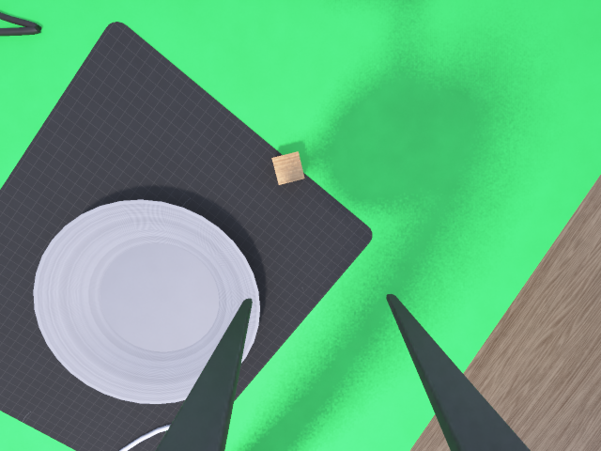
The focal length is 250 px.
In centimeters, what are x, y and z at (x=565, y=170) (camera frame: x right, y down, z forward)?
(27.6, -5.7, 25.7)

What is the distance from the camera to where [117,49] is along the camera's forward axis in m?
0.216

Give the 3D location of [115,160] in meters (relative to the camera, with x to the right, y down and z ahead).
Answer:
(-0.173, -0.061, 0.230)

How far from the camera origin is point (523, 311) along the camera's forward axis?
1.068 metres

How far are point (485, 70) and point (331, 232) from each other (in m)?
0.213

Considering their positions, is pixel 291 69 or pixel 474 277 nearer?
pixel 291 69

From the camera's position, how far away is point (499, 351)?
1095 mm

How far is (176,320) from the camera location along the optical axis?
255 millimetres

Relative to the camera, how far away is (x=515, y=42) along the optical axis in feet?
0.767

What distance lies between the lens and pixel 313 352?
275 mm

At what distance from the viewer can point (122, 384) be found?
24.8 centimetres

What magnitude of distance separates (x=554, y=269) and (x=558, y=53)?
3.956 ft

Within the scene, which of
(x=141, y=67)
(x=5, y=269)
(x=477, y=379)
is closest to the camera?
(x=141, y=67)

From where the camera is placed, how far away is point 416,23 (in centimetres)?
22.6

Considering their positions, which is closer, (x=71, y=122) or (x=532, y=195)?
(x=71, y=122)

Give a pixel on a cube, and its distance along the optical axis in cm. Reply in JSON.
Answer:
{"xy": [288, 168], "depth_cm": 21.7}

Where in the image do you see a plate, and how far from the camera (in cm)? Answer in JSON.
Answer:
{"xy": [141, 298], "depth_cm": 24.9}

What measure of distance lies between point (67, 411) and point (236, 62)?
40.4 cm

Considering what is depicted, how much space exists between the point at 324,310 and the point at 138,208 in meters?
0.206
